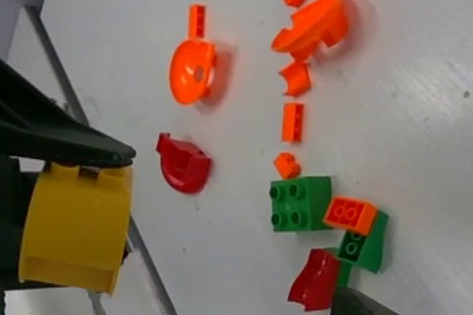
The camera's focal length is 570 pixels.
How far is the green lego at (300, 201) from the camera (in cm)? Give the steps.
True span ≈ 3.0 cm
Edge pixels: (299, 178), (303, 230)
Apparent span = √((303 − 299)² + (230 − 178)²) = 52 px
Distance from the camera = focal length × true span ÷ apparent span = 570 × 3.0 ÷ 52 = 32.9 cm
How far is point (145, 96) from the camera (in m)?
0.503
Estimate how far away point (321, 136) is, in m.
0.336
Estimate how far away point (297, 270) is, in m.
0.359
